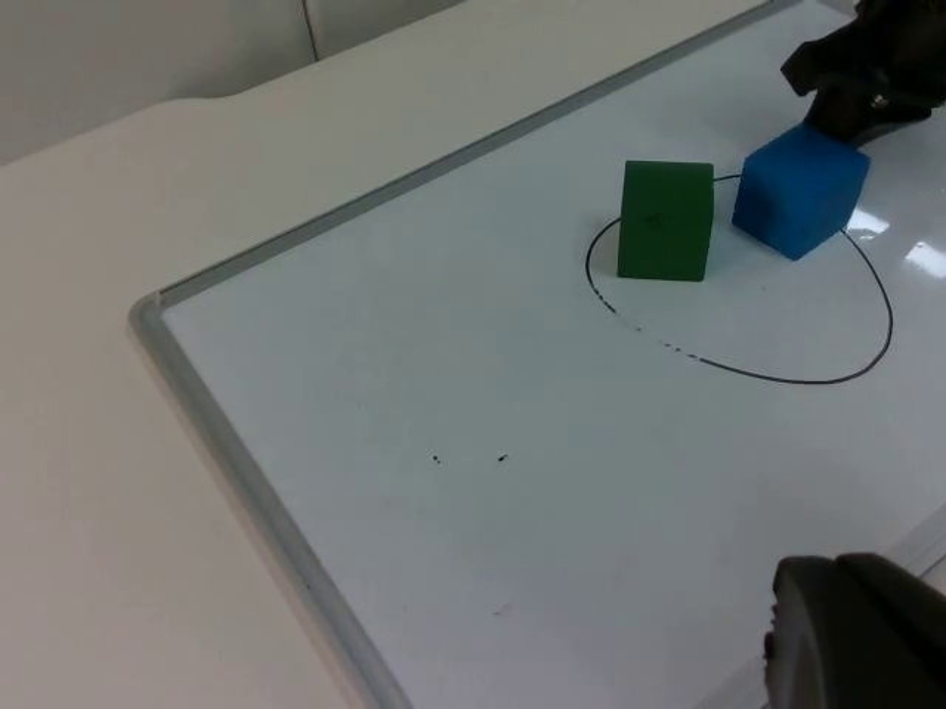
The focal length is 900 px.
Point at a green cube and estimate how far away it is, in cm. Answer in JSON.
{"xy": [668, 195], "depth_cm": 50.4}
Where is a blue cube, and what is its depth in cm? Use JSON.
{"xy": [803, 180], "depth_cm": 50.5}
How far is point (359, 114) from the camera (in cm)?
67.2
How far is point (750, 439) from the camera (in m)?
0.458
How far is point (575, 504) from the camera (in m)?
0.440
